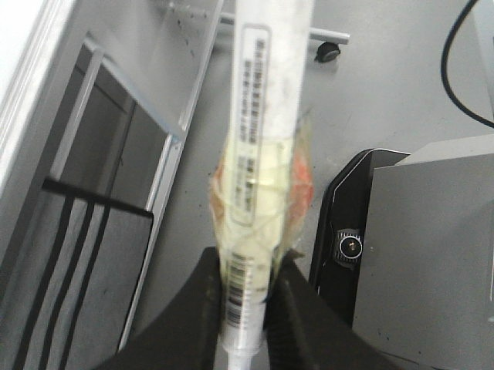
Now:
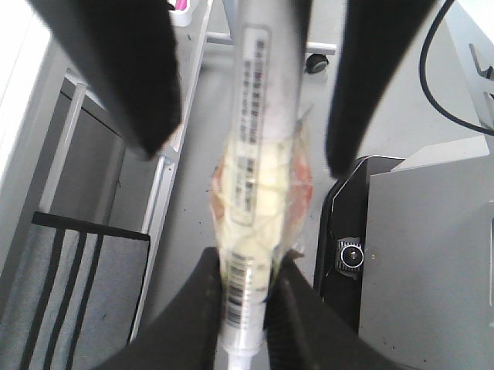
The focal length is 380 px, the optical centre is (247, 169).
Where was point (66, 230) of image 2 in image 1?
[75, 200]
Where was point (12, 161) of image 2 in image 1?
[30, 125]
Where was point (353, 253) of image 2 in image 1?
[352, 245]
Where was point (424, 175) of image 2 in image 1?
[431, 170]
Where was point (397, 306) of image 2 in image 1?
[394, 298]
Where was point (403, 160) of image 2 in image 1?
[408, 155]
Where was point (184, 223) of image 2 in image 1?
[184, 205]
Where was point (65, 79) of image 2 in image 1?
[83, 46]
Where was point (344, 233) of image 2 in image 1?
[344, 224]
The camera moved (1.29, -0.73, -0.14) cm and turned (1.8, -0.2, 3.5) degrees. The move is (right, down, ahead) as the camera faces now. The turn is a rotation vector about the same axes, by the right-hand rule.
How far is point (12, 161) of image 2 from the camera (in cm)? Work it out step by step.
Match in image 1: (30, 125)
Lens distortion: small
Corrected for the turn = (30, 125) rotated by (-1.8, 0.2, -3.5) degrees = (30, 150)
Parallax in x = 30 - 12 = 18 px
Pixels from centre = 30 - 247 = -217 px
Depth = (focal length * move right - pixels from centre * move ahead) / parallax = (380 * 1.29 - (-217) * (-0.14)) / 18 = (490.2 - 30.38) / 18 = 459.82 / 18 = 25.5 cm
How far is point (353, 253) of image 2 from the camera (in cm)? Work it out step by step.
Match in image 1: (352, 245)
Lens distortion: small
Corrected for the turn = (352, 245) rotated by (-1.8, 0.2, -3.5) degrees = (359, 251)
Parallax in x = 359 - 353 = 6 px, too small to triangulate
Depth by eye ≈ 83.0 cm
